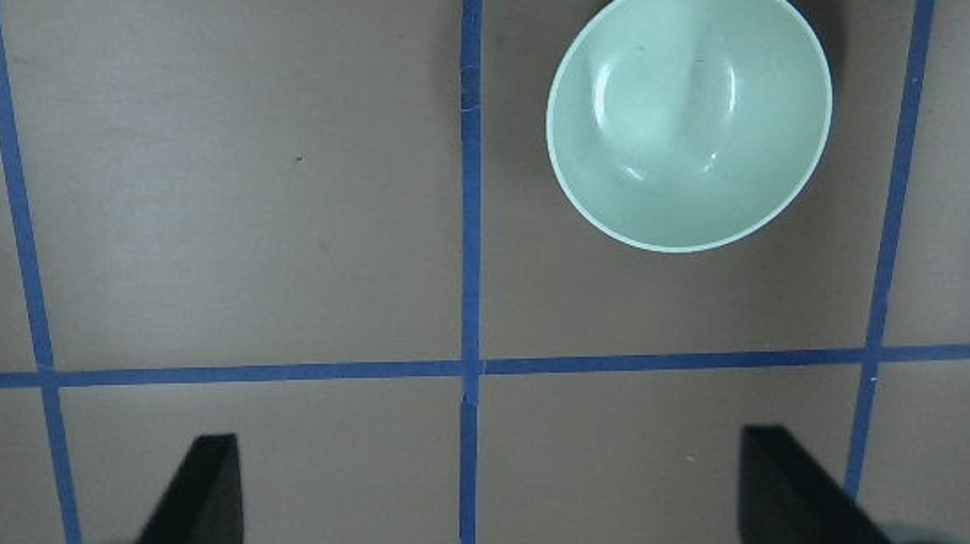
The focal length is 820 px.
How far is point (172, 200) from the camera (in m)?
0.449
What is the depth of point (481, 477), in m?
0.502
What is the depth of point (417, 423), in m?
0.491
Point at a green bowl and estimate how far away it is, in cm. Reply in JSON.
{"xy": [689, 108], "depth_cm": 43.9}
